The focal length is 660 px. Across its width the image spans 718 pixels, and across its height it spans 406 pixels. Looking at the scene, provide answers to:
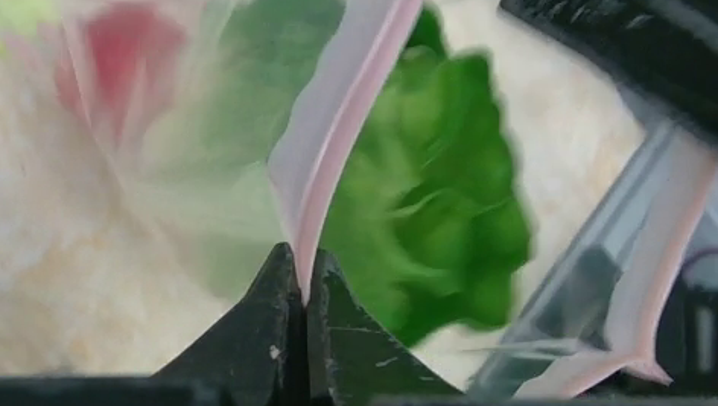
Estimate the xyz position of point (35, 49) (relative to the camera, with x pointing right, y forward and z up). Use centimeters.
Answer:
(-19.4, 37.4, 9.2)

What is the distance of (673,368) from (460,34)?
30.5cm

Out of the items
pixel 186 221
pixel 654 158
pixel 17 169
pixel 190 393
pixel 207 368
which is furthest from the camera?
pixel 654 158

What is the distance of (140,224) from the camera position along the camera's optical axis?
38.9 centimetres

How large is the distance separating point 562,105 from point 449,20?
0.449 ft

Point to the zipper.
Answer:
(362, 75)

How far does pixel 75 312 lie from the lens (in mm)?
360

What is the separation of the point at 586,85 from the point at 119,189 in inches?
17.78

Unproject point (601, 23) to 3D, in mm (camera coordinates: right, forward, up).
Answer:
(66, 184, 49)

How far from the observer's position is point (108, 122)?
15.29 inches

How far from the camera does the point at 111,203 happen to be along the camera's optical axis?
1.255 feet

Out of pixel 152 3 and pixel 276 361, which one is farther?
pixel 152 3

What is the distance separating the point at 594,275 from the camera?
1.921 feet

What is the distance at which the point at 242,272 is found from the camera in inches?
16.31

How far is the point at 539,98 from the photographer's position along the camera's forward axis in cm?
60.1

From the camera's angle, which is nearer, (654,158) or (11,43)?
(11,43)

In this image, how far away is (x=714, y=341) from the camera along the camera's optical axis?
1.349 feet

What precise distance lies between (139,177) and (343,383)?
34.2cm
